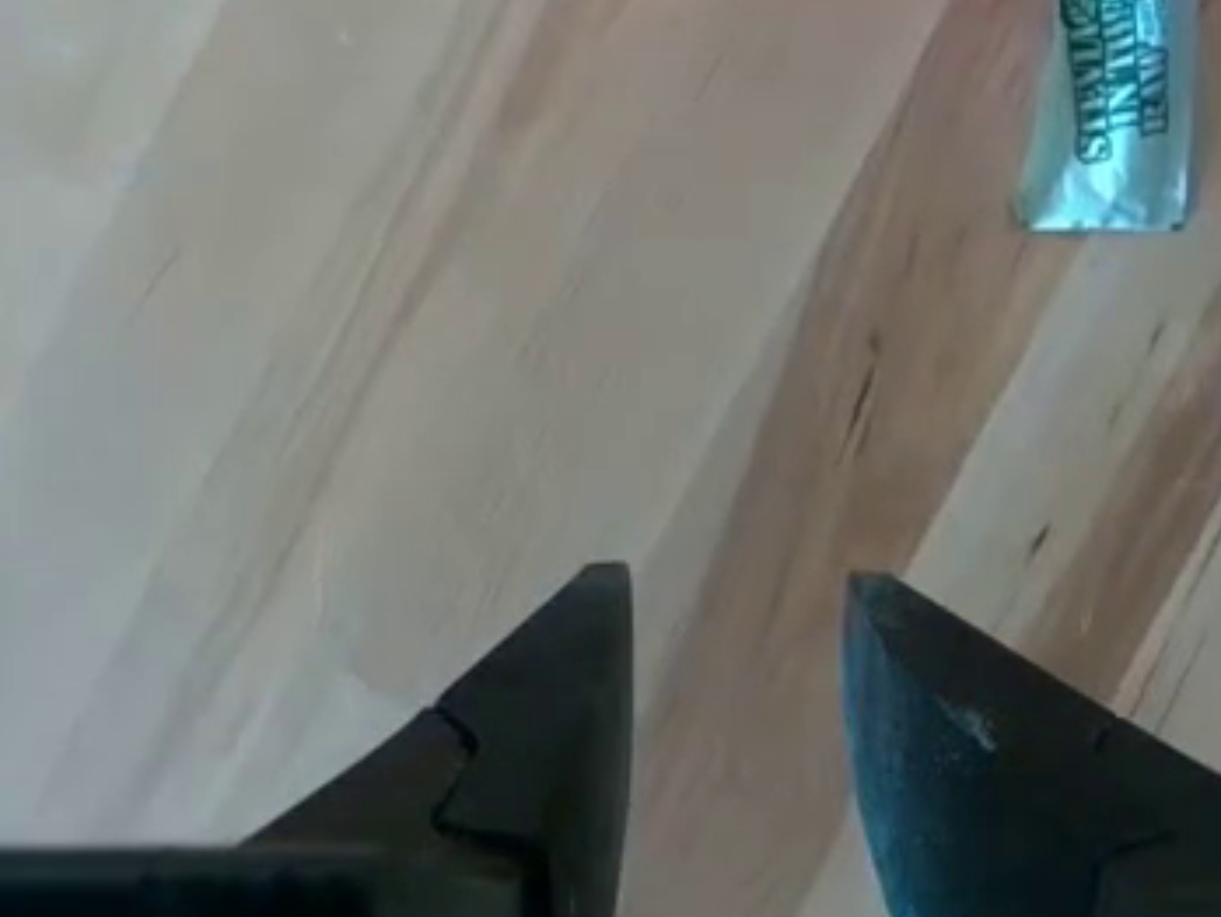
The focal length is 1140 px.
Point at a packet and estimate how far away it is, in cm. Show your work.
Position in the image: (1110, 138)
Edge pixels: (1042, 67), (1189, 69)
Apparent size = √((1189 − 1042)² + (69 − 67)²) = 147 px
Actual size ≈ 2.6 cm
Depth = focal length × actual size / apparent size = 1140 × 2.6 / 147 = 20.2 cm
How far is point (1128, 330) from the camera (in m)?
0.215
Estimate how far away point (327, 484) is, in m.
0.231
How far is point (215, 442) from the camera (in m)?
0.234
